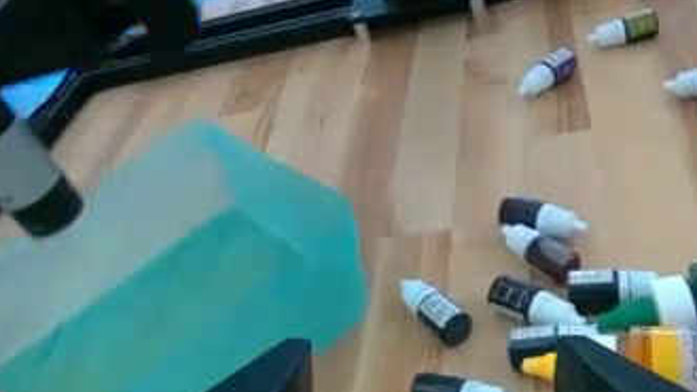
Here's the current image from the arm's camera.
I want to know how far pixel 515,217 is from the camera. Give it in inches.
14.7 in

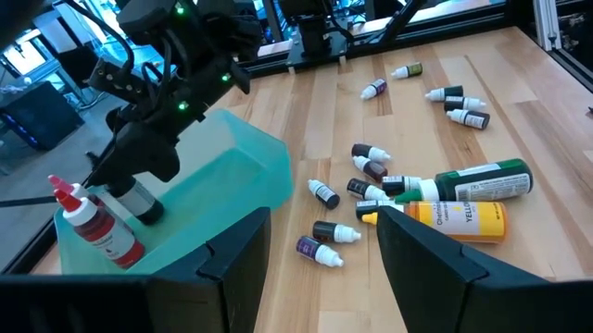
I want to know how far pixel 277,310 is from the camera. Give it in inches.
10.7 in

